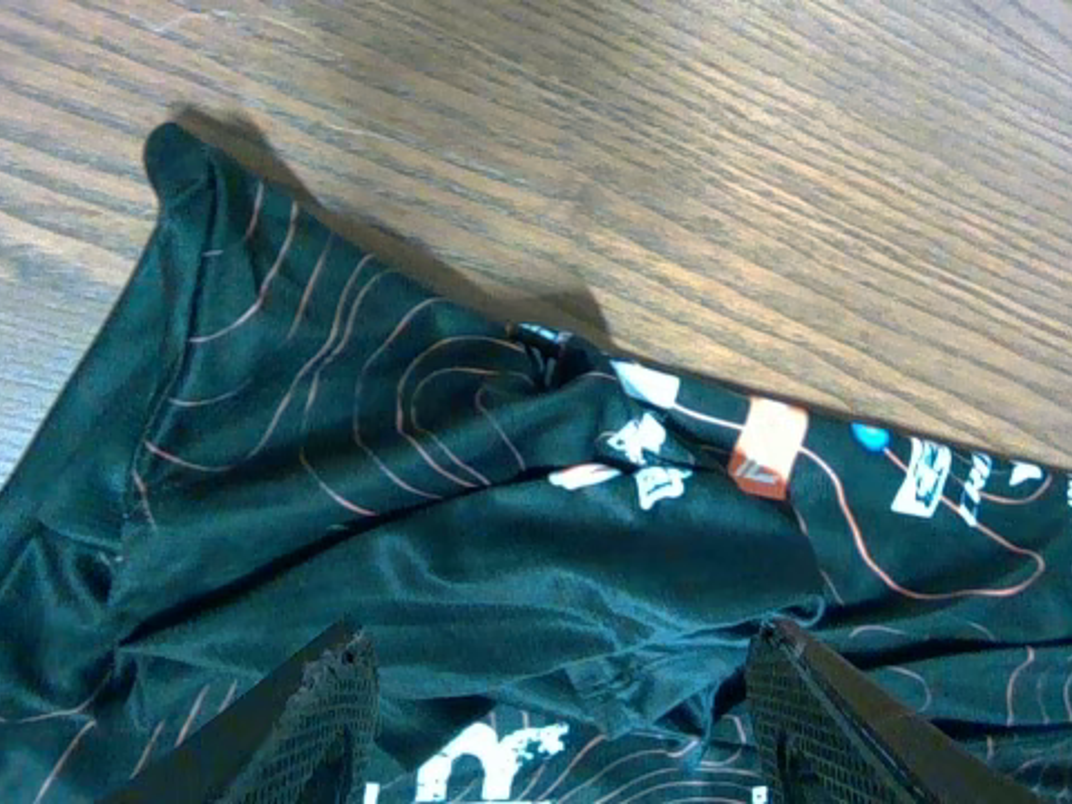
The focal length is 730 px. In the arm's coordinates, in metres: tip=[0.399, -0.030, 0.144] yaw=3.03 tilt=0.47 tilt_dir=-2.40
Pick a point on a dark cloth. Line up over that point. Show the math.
Dark cloth: at (327, 454)
Spot straight below the gripper: (425, 470)
Gap right in the image ~ -0.028 m
Gap up in the image ~ 0.004 m
Image right, in the arm's axes = (cos(yaw), sin(yaw)) = (cos(3.03), sin(3.03)) = (-0.994, 0.111)
Image up, in the arm's axes = (-sin(yaw), cos(yaw)) = (-0.111, -0.994)
Move = gap right * image right + gap up * image up = -0.028 * (-0.994, 0.111) + 0.004 * (-0.111, -0.994) = (0.027, -0.007) m
New position = tip + move = (0.399, -0.030) + (0.027, -0.007) = (0.426, -0.037) m
Length of the move = sqrt(0.027**2 + (-0.007)**2) = 0.028 m
Lined up already (within 0.02 m)? 0.028 >= 0.02, so no
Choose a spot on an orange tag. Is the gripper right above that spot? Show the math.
Orange tag: at (773, 432)
Spot straight below the gripper: (425, 470)
Gap right in the image ~ 0.135 m
Gap up in the image ~ 0.003 m
Image right, in the arm's axes = (cos(yaw), sin(yaw)) = (cos(3.03), sin(3.03)) = (-0.994, 0.111)
Image up, in the arm's axes = (-sin(yaw), cos(yaw)) = (-0.111, -0.994)
Move = gap right * image right + gap up * image up = 0.135 * (-0.994, 0.111) + 0.003 * (-0.111, -0.994) = (-0.135, 0.012) m
New position = tip + move = (0.399, -0.030) + (-0.135, 0.012) = (0.264, -0.018) m
Length of the move = sqrt((-0.135)**2 + 0.012**2) = 0.136 m
Lined up (within 0.02 m)? 0.136 >= 0.02, so no
